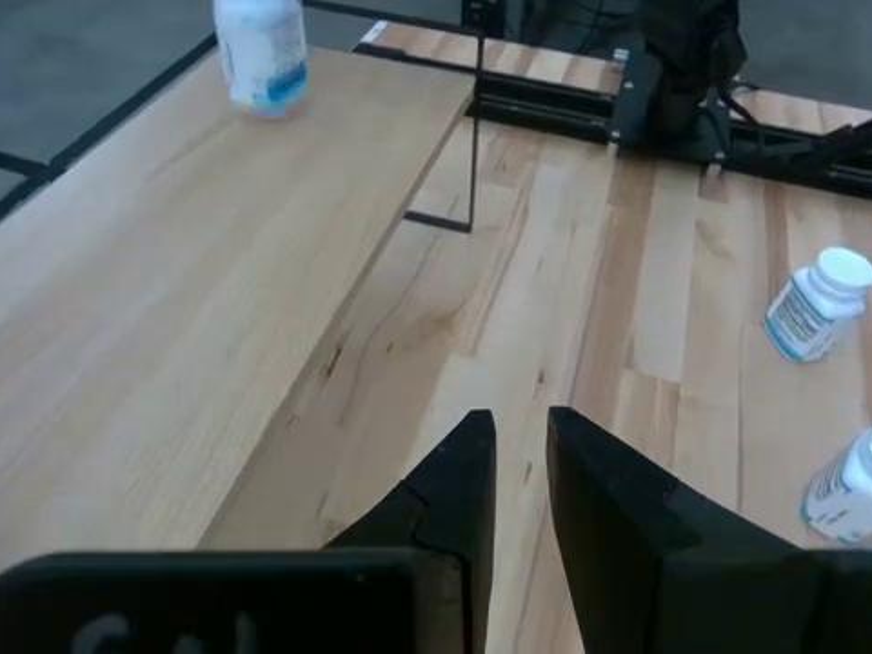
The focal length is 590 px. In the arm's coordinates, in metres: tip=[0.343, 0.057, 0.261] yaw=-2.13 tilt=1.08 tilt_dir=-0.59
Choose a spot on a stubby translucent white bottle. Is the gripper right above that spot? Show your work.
Stubby translucent white bottle: at (820, 300)
Spot straight below the gripper: (475, 627)
Error right in the image: about 0.258 m
Error up in the image: about 0.243 m
Image right, in the arm's axes = (cos(yaw), sin(yaw)) = (cos(-2.13), sin(-2.13)) = (-0.531, -0.848)
Image up, in the arm's axes = (-sin(yaw), cos(yaw)) = (0.848, -0.531)
Move = error right * image right + error up * image up = 0.258 * (-0.531, -0.848) + 0.243 * (0.848, -0.531) = (0.069, -0.348) m
Goal = tip + move = (0.343, 0.057) + (0.069, -0.348) = (0.412, -0.291) m
Distance to move = sqrt(0.069^2 + (-0.348)^2) = 0.355 m
Lined up (within 0.02 m)? 0.355 >= 0.02, so no
